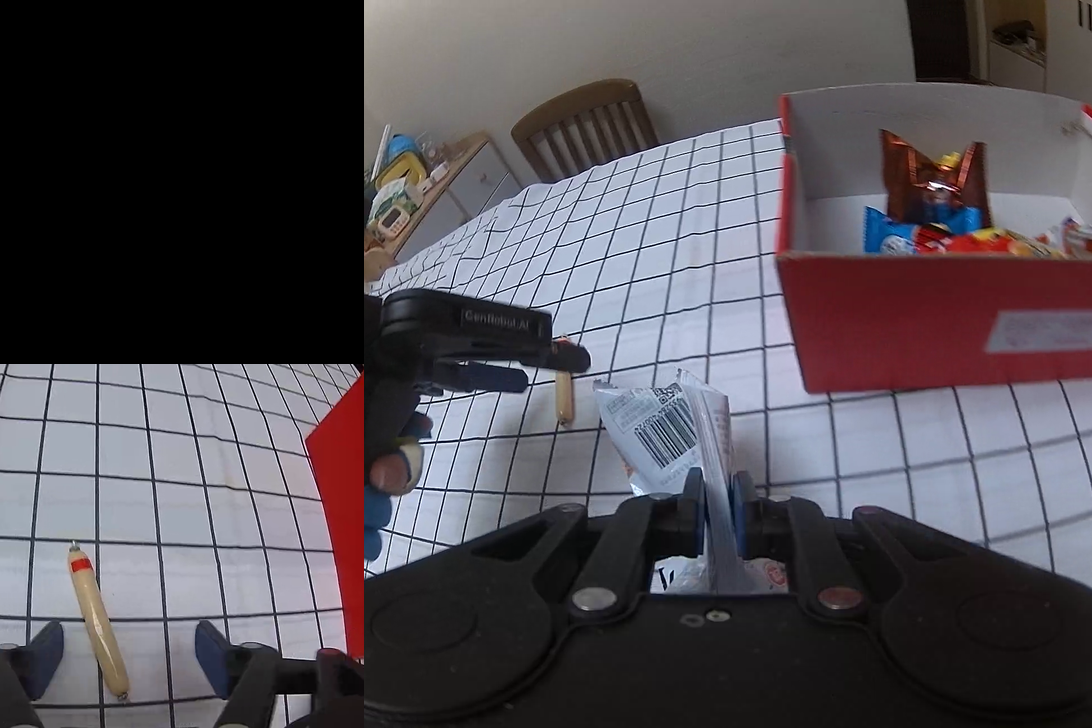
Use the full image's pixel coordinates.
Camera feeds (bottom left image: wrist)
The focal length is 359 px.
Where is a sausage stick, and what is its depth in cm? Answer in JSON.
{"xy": [98, 622], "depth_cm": 18.3}
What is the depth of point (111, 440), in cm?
24.9
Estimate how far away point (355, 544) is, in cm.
23.2
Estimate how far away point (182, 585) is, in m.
0.214
